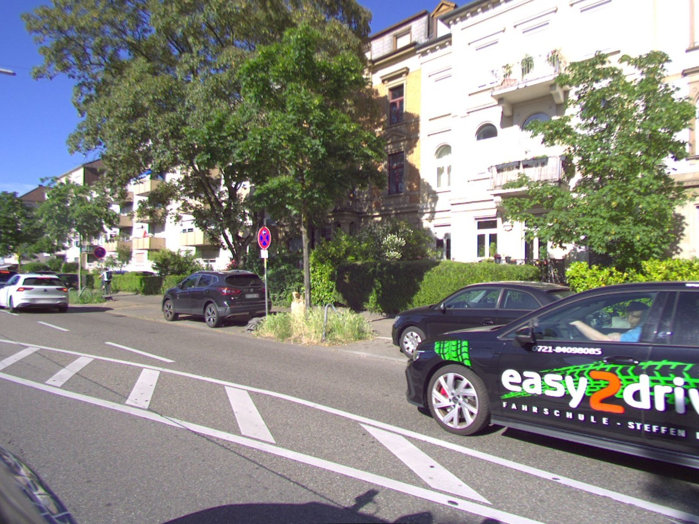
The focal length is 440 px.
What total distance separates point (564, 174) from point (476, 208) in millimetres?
3968

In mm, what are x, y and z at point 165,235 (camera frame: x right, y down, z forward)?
(-18108, -2588, 43993)

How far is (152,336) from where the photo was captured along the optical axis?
1116 cm

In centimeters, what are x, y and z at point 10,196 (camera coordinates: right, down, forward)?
(-2537, -477, 3401)

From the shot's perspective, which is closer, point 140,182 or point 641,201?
point 641,201

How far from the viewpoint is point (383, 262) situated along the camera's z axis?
14878 mm

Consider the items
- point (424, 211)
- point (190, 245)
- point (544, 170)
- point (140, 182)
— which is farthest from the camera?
point (190, 245)

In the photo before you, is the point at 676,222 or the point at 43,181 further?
the point at 43,181

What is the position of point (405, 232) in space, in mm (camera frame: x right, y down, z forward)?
(2413, -1202, 18516)

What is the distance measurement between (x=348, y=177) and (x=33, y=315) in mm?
13766

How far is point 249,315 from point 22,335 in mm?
5262

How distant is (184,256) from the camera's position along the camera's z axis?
120 ft

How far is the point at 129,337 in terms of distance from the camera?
1088 cm

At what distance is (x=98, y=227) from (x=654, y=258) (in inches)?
990

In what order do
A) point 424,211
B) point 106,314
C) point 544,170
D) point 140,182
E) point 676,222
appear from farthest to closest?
1. point 424,211
2. point 140,182
3. point 106,314
4. point 544,170
5. point 676,222

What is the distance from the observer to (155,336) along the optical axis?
11204mm

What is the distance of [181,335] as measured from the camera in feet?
37.5

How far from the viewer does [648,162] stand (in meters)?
10.9

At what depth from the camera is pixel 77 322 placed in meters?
14.7

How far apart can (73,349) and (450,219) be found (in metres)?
16.9

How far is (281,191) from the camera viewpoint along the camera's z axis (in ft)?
40.5

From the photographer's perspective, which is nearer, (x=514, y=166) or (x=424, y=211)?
(x=514, y=166)

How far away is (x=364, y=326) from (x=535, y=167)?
32.2 ft
